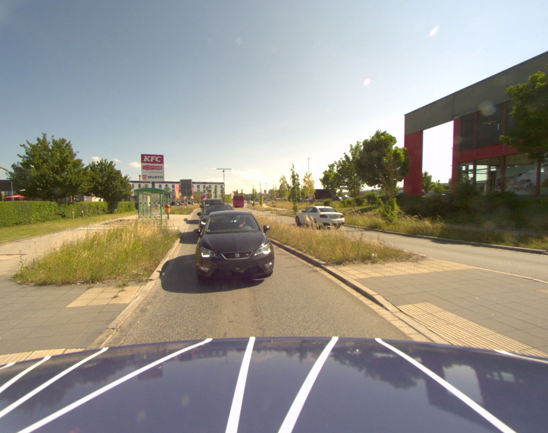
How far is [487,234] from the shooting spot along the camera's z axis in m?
12.0

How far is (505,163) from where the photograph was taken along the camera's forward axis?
1098 inches

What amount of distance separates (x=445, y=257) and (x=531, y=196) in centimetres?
1972

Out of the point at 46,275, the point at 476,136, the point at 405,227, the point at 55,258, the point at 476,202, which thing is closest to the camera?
the point at 46,275

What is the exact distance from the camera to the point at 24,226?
1367 cm

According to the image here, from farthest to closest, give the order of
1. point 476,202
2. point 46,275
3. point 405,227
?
point 476,202
point 405,227
point 46,275

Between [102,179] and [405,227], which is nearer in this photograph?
[405,227]

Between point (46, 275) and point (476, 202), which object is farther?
point (476, 202)

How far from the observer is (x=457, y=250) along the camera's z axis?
31.9 ft

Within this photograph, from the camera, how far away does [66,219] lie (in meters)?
18.1

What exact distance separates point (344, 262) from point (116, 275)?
531cm

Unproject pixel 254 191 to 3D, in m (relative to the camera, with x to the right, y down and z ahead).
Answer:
(-4.86, -6.02, 57.84)

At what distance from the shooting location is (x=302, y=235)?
29.3ft

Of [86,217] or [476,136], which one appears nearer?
[86,217]

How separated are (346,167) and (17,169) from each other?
98.7ft

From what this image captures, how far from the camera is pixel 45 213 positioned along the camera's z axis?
15.5m

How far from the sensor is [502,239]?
10.6 m

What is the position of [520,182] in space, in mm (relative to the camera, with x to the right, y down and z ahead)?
(20253, -2835, 22228)

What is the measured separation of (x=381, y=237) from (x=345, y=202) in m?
25.9

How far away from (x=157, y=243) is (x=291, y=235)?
4.53 metres

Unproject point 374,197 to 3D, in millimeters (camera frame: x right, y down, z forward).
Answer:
(13636, -2630, 35101)

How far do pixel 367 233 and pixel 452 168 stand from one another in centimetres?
1815

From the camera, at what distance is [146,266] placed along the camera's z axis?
6.29 m
